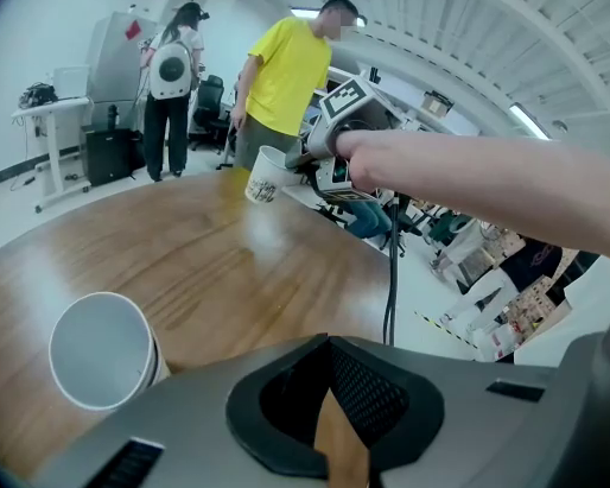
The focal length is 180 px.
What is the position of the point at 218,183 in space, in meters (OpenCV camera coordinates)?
(-0.234, -0.161, 0.454)

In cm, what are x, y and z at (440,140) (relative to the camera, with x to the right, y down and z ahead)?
(12.4, -9.8, 12.4)

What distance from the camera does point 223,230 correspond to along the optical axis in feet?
1.09

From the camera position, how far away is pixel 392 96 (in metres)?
1.92

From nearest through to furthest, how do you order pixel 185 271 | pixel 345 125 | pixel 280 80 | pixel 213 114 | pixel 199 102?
pixel 345 125
pixel 185 271
pixel 280 80
pixel 199 102
pixel 213 114

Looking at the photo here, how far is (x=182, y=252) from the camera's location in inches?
10.17

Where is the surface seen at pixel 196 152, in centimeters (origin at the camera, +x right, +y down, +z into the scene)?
(-161.4, -131.5, 229.3)

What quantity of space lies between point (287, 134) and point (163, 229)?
1.05m

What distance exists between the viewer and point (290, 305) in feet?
0.86

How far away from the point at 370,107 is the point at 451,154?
109 millimetres

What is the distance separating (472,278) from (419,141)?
389.0 cm

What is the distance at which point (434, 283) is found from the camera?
81.97 inches

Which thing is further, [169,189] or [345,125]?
[169,189]

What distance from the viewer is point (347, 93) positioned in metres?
0.18

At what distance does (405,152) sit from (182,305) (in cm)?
30.5

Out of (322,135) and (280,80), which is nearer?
(322,135)

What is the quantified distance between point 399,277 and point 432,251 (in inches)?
74.84

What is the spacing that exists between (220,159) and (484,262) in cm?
476.9

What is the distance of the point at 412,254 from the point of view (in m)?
2.47

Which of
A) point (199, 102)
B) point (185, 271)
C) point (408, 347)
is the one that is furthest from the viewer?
point (199, 102)

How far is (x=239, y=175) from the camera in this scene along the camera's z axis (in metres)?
0.54

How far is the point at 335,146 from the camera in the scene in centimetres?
20.2

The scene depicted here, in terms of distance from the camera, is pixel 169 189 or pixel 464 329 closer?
pixel 169 189
